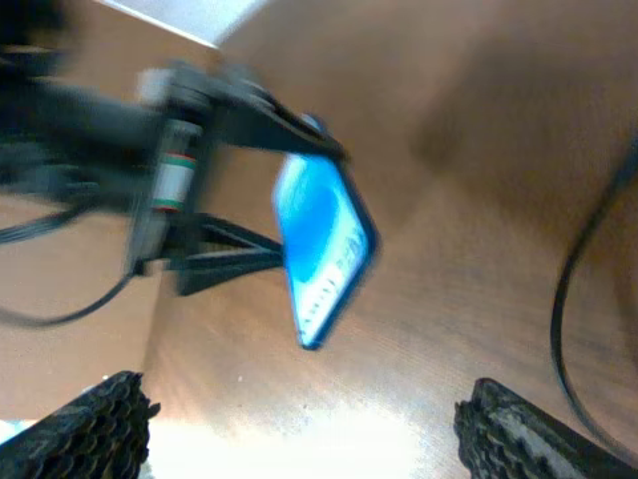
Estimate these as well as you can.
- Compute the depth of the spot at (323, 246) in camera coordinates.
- The depth is 0.223 m.
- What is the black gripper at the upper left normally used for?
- It is normally used for grasping and holding objects.
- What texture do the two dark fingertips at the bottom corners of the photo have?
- They have a bumpy texture, with rows of rounded, scale-like bumps.
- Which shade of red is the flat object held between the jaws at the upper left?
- The held object isn't red; it is blue.
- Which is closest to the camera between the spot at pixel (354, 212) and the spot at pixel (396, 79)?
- The spot at pixel (354, 212), I think.
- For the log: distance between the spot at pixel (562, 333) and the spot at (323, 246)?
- ~0.126 m
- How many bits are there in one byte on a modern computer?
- Eight bits
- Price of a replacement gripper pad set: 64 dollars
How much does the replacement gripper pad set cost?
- The replacement gripper pad set costs 64 dollars.
